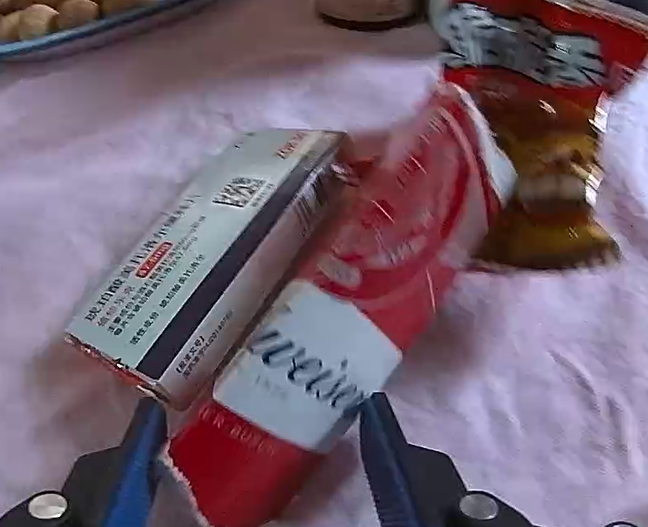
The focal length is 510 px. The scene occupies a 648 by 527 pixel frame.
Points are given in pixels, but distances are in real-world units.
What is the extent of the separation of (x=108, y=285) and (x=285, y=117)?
0.105 meters

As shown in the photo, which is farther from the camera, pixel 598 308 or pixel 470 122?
pixel 598 308

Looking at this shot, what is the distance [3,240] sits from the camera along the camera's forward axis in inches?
7.01

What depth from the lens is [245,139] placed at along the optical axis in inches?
7.12

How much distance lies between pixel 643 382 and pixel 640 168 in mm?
95

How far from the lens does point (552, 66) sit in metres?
0.135

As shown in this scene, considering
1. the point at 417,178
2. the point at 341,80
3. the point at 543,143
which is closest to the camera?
the point at 417,178

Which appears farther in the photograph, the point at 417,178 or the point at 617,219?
the point at 617,219

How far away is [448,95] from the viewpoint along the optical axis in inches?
4.64

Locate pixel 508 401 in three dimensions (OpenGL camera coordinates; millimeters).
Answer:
(52, -38, -134)

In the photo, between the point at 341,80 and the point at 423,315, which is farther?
the point at 341,80

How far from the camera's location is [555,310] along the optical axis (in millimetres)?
150

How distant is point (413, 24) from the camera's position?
0.260 m

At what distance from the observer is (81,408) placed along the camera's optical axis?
135 mm

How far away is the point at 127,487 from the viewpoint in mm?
81

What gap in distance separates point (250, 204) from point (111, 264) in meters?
0.056

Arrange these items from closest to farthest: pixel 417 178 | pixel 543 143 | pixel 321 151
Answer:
pixel 417 178 → pixel 543 143 → pixel 321 151

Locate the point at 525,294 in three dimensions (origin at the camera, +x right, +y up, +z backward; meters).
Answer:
(0.064, -0.009, -0.153)

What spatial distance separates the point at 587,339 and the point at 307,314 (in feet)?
0.317

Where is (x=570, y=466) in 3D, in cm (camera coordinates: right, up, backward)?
(6.9, -5.4, -12.1)

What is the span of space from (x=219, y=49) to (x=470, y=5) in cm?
15.1

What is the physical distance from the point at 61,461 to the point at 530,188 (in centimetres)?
15.1

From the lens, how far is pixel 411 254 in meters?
0.107
